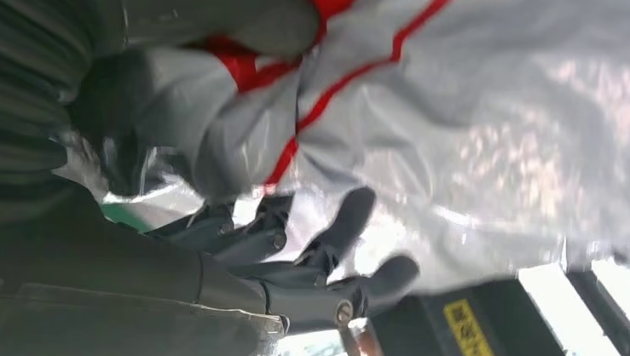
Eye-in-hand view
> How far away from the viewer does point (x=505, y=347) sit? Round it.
about 12 in
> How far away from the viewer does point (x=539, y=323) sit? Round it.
about 12 in
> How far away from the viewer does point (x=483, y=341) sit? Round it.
about 12 in
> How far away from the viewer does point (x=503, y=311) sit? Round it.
about 12 in
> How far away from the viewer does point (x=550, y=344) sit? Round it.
about 12 in
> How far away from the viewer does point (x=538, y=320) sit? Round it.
about 12 in
